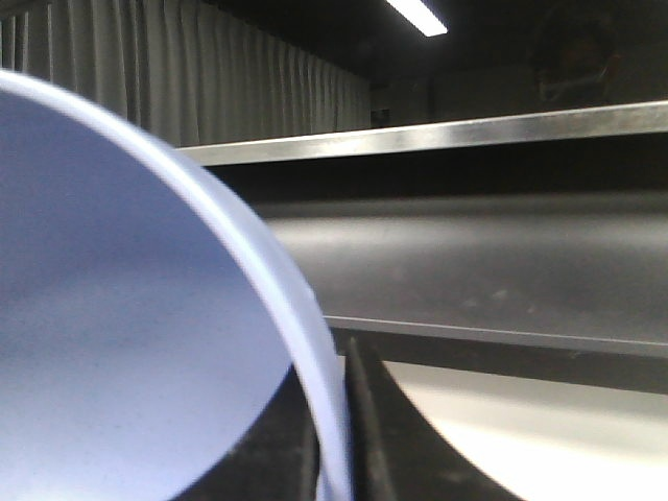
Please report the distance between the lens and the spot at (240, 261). It's 8.5 cm away.
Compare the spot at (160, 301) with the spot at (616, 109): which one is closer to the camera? The nearer one is the spot at (160, 301).
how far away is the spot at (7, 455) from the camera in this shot Around 15.6 cm.
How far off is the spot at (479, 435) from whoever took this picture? About 34.3 cm from the camera.
